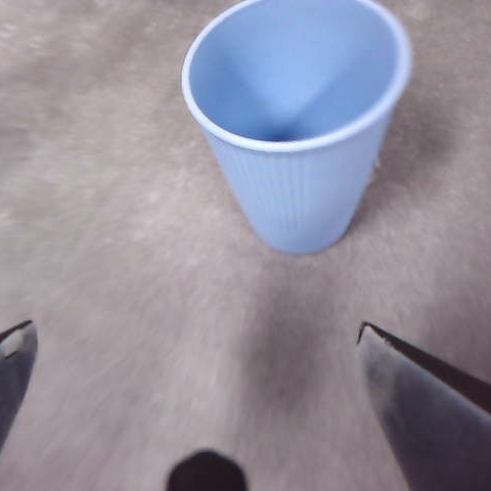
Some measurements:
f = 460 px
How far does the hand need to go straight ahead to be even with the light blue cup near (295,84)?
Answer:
Roughly 0.109 m ahead of the tips.
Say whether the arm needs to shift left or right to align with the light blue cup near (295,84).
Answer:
Looks like right.
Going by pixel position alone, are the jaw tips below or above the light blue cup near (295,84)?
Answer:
The jaw tips appear below the light blue cup near (295,84) in the frame.
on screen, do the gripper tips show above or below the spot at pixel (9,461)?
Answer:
In the camera image, the gripper tips are above the spot at pixel (9,461).
